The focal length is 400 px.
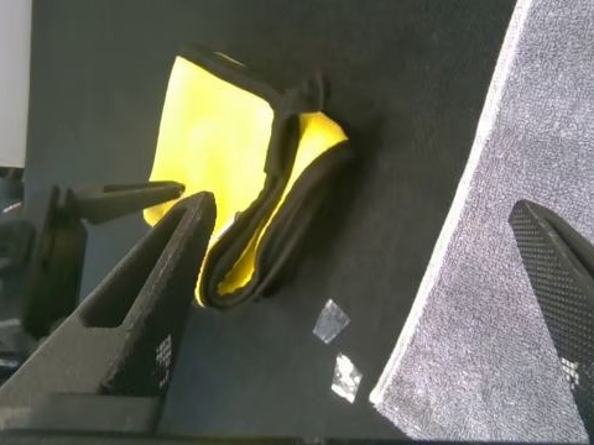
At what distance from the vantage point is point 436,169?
21.0 centimetres

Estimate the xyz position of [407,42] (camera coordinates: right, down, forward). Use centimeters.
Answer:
(6.2, -10.0, 21.9)

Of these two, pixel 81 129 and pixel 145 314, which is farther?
pixel 81 129

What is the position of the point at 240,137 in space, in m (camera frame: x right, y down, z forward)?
(-0.035, -0.053, 0.257)

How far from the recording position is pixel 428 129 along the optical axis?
213mm

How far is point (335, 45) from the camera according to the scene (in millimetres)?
250

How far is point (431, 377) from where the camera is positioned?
0.685 ft

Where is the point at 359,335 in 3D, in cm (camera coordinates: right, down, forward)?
(3.9, 7.1, 24.7)

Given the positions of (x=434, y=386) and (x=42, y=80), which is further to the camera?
(x=42, y=80)

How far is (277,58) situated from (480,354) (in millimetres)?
227

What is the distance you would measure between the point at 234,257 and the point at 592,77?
0.663ft

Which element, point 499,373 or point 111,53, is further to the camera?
point 111,53

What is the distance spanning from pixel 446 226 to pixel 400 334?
0.070 meters

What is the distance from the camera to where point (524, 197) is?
17.7cm

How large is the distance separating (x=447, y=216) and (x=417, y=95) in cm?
6.9

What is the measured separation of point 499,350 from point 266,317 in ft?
0.549

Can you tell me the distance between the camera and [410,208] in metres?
0.221

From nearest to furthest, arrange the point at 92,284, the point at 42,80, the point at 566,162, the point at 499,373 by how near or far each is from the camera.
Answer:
the point at 566,162
the point at 499,373
the point at 92,284
the point at 42,80

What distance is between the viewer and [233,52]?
1.028 feet

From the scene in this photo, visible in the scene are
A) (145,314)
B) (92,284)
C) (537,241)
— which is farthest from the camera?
(92,284)

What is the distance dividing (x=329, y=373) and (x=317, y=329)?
0.030 metres

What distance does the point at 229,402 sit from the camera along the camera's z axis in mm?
335

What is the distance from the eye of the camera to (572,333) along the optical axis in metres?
0.089
